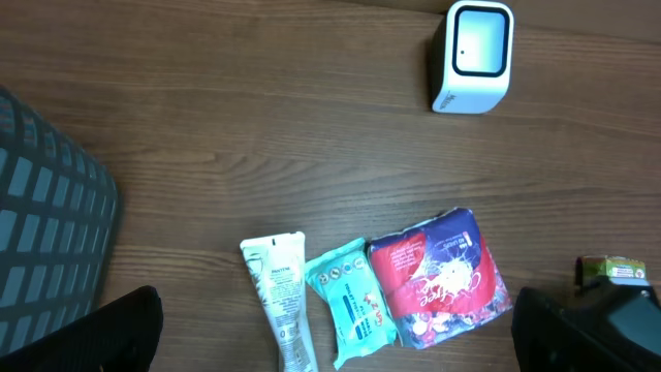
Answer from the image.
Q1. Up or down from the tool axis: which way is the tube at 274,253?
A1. down

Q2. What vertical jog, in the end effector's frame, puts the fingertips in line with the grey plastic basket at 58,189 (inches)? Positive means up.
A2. -1.8

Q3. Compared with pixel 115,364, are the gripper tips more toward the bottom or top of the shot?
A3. Top.

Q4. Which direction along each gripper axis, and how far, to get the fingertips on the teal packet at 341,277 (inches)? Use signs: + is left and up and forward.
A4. (-0.4, -7.6, 9.1)

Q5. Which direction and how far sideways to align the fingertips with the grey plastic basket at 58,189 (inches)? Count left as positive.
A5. 8.6

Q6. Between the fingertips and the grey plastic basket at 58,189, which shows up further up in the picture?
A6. The grey plastic basket at 58,189.

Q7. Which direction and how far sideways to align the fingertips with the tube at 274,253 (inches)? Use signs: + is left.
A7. 2.6

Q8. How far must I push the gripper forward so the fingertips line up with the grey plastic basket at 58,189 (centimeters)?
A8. 16.4

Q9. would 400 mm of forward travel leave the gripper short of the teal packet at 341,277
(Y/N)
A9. N.

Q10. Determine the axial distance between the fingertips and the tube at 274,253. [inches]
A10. 9.5

